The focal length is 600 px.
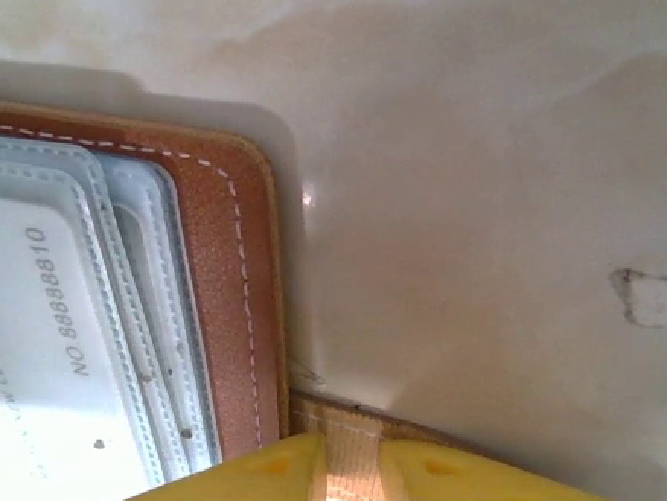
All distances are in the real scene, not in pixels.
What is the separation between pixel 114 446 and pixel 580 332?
0.072m

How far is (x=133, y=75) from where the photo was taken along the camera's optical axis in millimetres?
71

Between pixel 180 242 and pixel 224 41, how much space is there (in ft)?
0.080

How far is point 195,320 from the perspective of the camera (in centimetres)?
8.0

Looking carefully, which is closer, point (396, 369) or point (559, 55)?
point (559, 55)

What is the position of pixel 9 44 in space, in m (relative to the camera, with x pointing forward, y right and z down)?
(0.074, -0.040, -0.025)

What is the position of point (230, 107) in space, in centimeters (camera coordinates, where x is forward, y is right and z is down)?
(6.9, -1.2, -1.6)

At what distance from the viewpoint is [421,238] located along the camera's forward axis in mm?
69

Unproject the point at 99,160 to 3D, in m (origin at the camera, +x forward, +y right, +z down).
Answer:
(0.070, -0.027, -0.010)

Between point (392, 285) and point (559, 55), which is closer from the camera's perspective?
point (559, 55)

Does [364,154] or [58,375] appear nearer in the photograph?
[364,154]

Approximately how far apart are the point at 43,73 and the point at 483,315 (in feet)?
0.204

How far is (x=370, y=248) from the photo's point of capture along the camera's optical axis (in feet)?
0.238

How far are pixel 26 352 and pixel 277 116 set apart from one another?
0.053m

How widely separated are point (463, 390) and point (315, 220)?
3.0cm

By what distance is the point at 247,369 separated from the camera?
8.4cm

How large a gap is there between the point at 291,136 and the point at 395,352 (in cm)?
3.2

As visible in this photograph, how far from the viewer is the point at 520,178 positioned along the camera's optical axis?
0.202 ft

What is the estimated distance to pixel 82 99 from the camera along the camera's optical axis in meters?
0.075

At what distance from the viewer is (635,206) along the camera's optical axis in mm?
59

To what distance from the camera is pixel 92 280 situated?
77 millimetres
